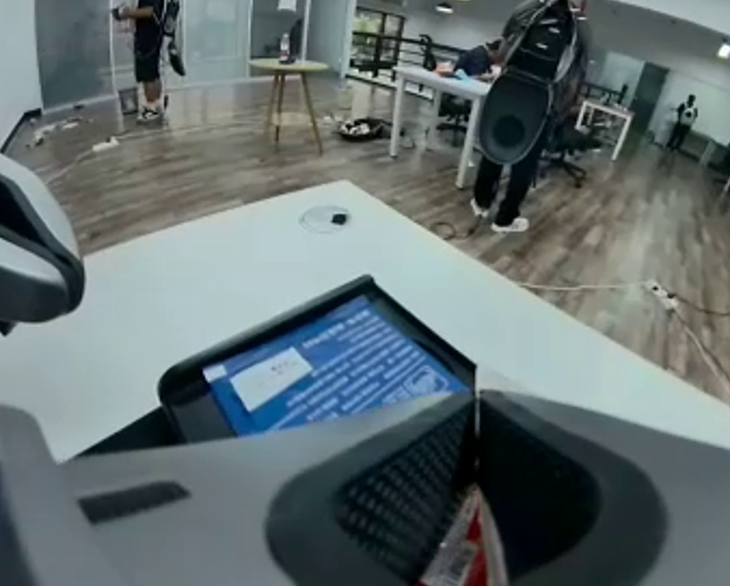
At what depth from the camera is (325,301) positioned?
201mm

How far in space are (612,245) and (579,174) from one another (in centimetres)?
136.6

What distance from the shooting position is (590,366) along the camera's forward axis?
245mm

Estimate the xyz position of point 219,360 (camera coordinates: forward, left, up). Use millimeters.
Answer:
(172, 74, -34)

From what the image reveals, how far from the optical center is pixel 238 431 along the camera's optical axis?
0.484 feet

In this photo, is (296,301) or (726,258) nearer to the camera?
(296,301)

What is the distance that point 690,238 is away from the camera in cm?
180.4

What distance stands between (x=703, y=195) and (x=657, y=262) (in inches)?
108.43

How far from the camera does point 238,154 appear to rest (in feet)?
8.326

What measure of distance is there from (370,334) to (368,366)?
21 mm

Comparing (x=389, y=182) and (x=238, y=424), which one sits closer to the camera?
(x=238, y=424)

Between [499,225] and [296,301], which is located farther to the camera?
[499,225]

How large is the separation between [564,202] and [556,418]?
270.1cm

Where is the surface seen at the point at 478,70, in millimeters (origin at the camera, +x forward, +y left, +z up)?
(2247, -859, 1896)

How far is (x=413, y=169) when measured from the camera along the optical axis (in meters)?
2.460

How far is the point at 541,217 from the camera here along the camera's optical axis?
198.4cm

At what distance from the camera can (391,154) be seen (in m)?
2.656

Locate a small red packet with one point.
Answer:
(458, 567)
